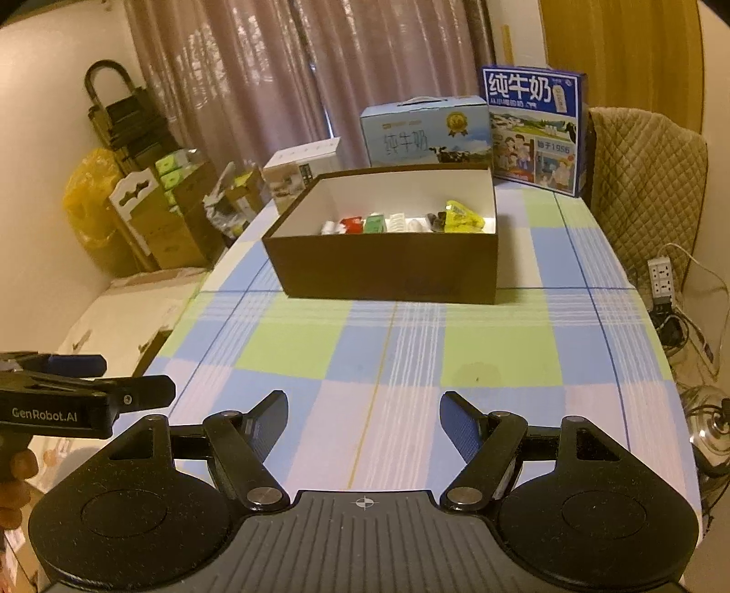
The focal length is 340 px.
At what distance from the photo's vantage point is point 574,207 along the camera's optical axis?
1.985 ft

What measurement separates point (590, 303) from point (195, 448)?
511 millimetres

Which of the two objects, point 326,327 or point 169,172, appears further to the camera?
point 169,172

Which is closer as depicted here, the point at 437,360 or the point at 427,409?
the point at 427,409

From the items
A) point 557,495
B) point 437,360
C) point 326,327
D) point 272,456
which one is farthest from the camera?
point 326,327

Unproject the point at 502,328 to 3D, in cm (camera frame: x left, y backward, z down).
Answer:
(-18.5, -43.2, 1.6)

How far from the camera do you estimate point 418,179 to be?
0.611 metres

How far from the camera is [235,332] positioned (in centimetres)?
53.9

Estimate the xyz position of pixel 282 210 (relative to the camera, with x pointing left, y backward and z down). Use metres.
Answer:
(0.206, -0.816, -0.267)

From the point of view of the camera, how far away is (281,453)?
36.5cm

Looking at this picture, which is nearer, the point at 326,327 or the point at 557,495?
the point at 557,495

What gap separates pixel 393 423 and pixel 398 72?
1605 mm

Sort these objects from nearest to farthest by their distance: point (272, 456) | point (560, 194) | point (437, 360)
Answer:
1. point (272, 456)
2. point (437, 360)
3. point (560, 194)

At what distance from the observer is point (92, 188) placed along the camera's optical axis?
1155 millimetres

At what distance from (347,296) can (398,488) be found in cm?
31.0

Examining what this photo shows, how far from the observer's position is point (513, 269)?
50.9 centimetres

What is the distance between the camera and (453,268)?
0.442 m

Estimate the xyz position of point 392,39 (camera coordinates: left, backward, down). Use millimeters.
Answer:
(-129, -1197, -1282)

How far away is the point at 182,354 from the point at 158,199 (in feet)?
3.704

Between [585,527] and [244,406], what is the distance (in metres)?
0.437

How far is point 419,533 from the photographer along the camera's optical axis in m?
0.048

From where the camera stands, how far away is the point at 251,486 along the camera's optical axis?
0.060 meters

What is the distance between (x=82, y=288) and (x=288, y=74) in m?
1.528
